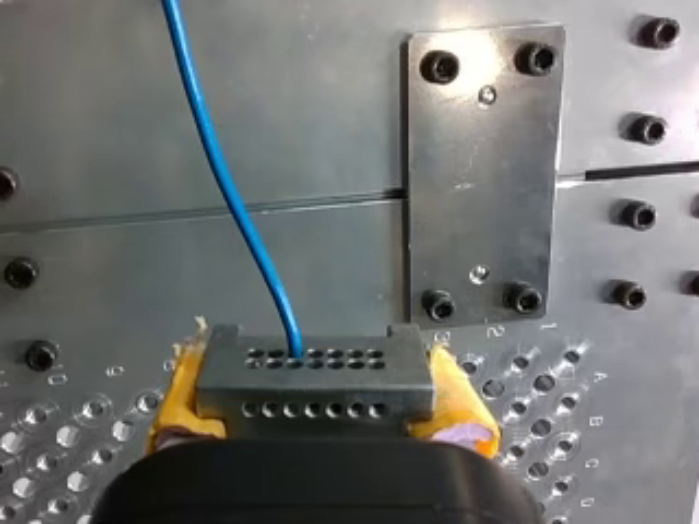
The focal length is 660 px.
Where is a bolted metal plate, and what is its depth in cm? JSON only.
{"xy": [483, 116], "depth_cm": 21.2}
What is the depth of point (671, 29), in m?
0.210
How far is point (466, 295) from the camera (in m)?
0.234
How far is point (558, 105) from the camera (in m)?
0.213
